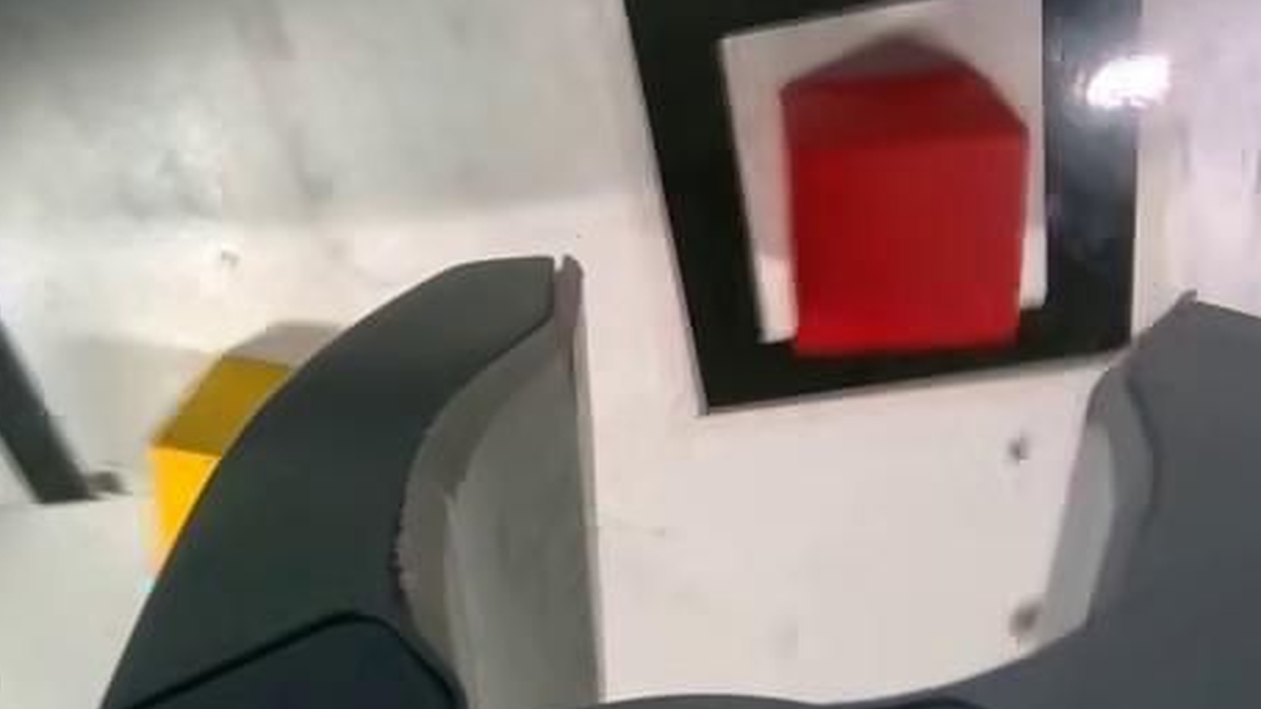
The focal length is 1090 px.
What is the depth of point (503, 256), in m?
0.247
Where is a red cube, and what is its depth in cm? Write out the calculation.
Pixel: (904, 164)
Endpoints: (790, 215), (1023, 204)
Apparent size = sqrt((1023 - 790)**2 + (215 - 204)**2) = 233 px
Real size ~ 3.9 cm
Distance = focal length * real size / apparent size = 1090 * 3.9 / 233 = 18.2 cm
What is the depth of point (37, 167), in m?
0.248
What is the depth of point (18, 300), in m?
0.268
